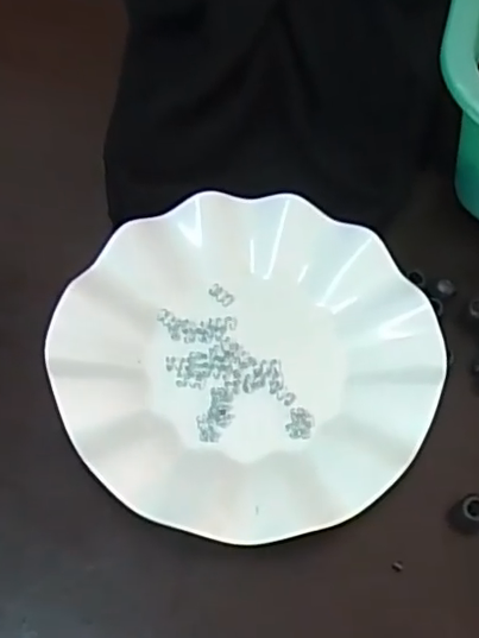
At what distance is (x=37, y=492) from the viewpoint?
32.6 cm

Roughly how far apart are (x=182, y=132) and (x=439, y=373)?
0.609 ft

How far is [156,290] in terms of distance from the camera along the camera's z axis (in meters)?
0.36

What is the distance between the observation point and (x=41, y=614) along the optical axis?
0.30 metres

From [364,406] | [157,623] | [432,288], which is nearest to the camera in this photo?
[157,623]

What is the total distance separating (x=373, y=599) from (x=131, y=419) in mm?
139

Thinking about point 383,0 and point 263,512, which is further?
point 383,0

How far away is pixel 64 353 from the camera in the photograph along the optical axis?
33.4 centimetres

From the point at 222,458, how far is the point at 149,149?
0.17 metres

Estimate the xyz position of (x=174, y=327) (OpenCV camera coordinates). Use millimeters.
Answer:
(-35, 4, 356)

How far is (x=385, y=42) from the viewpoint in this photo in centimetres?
36.4

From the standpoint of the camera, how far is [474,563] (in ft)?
1.01

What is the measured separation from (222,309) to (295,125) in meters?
0.12

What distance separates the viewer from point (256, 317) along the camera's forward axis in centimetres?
36.2

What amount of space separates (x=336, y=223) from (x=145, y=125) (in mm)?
117

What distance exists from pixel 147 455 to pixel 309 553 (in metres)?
0.09

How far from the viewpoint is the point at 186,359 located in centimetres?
34.7

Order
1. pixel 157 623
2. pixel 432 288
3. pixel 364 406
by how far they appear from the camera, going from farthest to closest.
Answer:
1. pixel 432 288
2. pixel 364 406
3. pixel 157 623

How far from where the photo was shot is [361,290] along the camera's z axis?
1.181 ft

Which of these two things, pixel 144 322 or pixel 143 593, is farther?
pixel 144 322

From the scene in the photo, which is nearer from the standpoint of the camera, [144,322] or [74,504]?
[74,504]

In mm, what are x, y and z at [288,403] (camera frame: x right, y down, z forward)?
(25, 43, 338)

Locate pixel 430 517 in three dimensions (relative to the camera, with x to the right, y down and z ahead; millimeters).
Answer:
(91, 94, 317)
